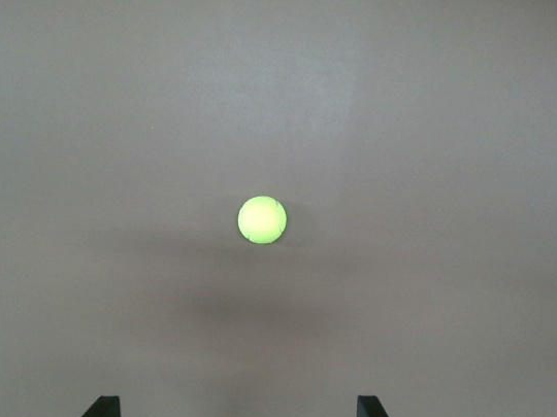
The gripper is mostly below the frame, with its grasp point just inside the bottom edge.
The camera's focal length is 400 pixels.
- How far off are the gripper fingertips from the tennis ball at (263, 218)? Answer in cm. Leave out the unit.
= 36.8
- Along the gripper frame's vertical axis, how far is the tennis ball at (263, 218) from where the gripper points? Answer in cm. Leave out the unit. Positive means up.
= 7.3
